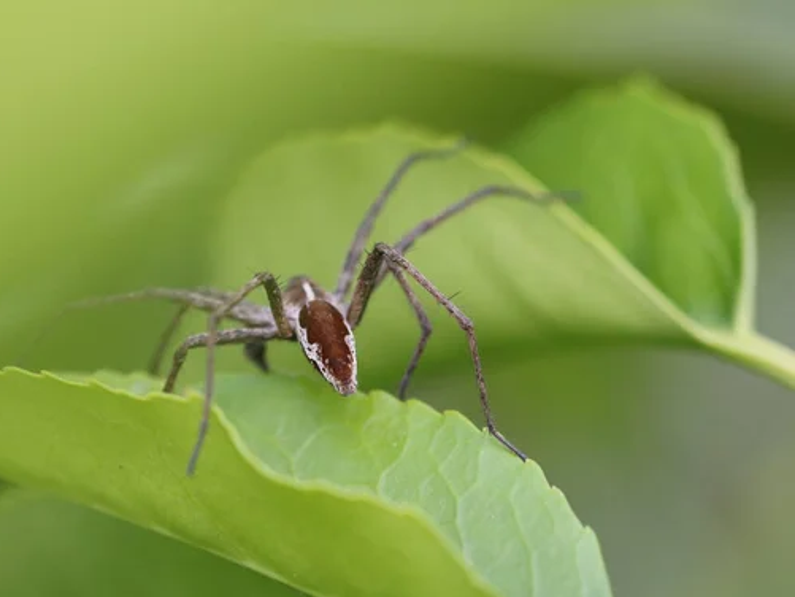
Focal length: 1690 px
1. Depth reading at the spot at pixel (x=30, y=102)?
Approx. 3.9 inches.
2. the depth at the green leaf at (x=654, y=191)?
Approx. 5.1 inches.
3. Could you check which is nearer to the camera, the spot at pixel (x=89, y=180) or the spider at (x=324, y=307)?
The spot at pixel (x=89, y=180).
